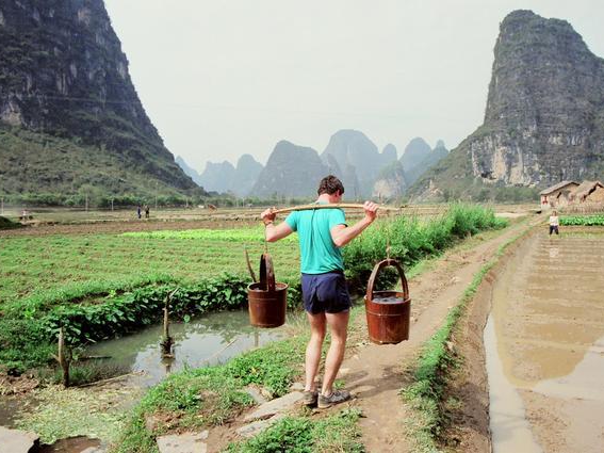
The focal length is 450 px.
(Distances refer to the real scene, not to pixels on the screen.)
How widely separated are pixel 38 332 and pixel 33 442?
3.00m

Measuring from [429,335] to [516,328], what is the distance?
2.06m

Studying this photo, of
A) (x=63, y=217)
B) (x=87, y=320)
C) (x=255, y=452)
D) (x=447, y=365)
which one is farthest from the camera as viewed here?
(x=63, y=217)

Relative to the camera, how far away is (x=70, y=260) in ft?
47.8

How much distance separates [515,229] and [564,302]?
1829cm

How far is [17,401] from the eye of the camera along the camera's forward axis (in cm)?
506

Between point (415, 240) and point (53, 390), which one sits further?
point (415, 240)

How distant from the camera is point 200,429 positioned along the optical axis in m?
3.59

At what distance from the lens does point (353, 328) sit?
20.7ft

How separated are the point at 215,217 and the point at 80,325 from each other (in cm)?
3197

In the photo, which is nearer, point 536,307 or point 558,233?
point 536,307

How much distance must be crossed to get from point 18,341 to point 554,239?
22.0m

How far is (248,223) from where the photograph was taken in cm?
3158

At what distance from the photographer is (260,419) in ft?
12.0

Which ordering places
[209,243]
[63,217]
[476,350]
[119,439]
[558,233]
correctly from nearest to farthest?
[119,439] → [476,350] → [209,243] → [558,233] → [63,217]

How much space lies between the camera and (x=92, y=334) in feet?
23.9

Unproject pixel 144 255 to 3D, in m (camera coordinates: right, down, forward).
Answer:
(-5.45, 1.00, 15.69)

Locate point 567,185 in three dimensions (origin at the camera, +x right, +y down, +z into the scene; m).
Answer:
(31.70, -4.83, 53.11)

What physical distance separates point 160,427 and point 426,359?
2778 millimetres

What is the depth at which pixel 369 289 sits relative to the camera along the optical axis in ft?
12.1

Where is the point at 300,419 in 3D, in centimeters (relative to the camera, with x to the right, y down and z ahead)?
(-1, 148, 346)

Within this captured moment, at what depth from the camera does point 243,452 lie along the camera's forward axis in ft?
9.91

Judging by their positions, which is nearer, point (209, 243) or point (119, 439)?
point (119, 439)
